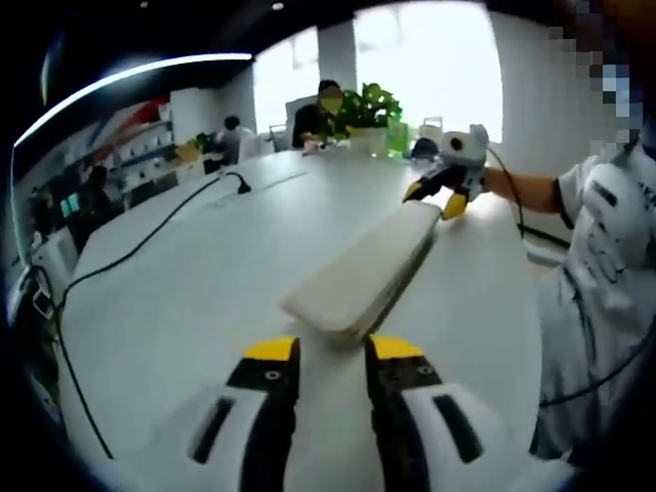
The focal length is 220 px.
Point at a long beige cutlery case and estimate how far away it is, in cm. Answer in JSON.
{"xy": [363, 273], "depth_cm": 16.8}
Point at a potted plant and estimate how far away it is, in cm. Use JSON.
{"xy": [363, 108], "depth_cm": 85.2}
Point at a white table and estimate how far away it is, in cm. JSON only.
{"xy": [205, 309], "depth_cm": 17.4}
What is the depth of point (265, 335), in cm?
15.2
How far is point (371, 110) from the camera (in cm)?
85.1
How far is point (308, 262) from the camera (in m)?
0.235
